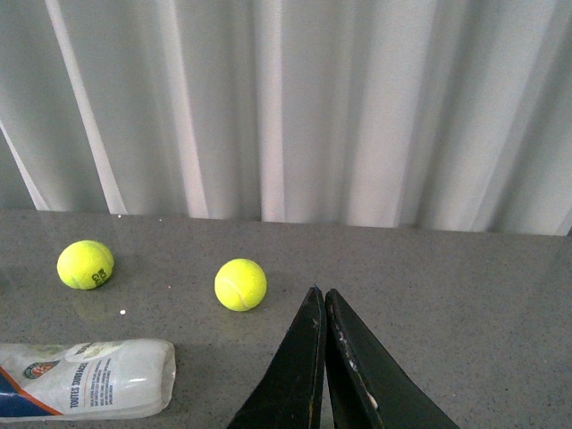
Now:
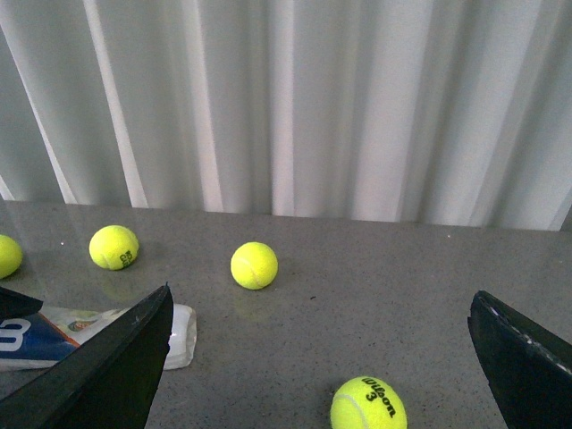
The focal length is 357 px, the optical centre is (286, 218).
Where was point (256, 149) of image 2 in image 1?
[243, 151]
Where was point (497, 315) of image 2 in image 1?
on the gripper
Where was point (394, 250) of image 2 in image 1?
[393, 261]
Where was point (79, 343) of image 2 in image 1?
[33, 397]
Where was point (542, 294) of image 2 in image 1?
[553, 310]
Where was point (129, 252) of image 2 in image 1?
[102, 271]
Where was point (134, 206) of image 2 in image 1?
[112, 212]
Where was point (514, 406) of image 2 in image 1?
on the gripper
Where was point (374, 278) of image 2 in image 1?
[371, 294]
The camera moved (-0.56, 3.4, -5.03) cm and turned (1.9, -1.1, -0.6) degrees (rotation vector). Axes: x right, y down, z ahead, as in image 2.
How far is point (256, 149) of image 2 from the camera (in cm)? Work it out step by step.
Match in image 1: (243, 151)
Lens distortion: small
With the camera's turn undone = (243, 151) rotated by (-1.9, 1.1, 0.6) degrees = (251, 163)
Shift in y = 163 - 149 = 14 px
Pixels from centre = 163 - 218 = -55 px
Depth = (focal length * move down - pixels from centre * move ahead) / shift = (357 * 3.4 - (-55) * (-5.03)) / 14 = (1213.8 - 276.65) / 14 = 937.15 / 14 = 66.9 cm
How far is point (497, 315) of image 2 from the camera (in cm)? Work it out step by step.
Match in image 1: it moves with the camera, so can't triangulate
Depth by eye ≈ 8.7 cm
